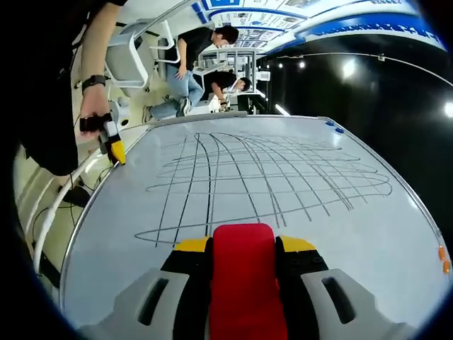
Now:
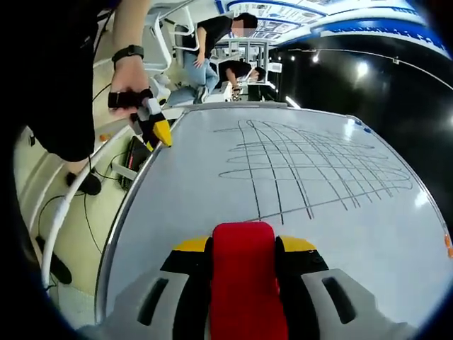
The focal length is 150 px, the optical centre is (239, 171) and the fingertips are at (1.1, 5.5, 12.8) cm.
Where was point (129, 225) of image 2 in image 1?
[86, 236]
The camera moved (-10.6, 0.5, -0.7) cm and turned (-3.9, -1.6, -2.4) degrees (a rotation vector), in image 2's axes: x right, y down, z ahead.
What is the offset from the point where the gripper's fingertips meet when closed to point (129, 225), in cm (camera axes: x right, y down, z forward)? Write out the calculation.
Match in image 1: (86, 236)
Lens distortion: too large to triangulate
Depth ≈ 13.4 cm
Right of the camera ≈ -13.2 cm
Down from the camera ≈ 6.4 cm
Offset = (right, down, depth) - fingertips = (-13.2, 6.4, 13.4) - (1.1, 5.5, 12.8) = (-14.3, 0.9, 0.6) cm
Would the fingertips close on that exact spot? no
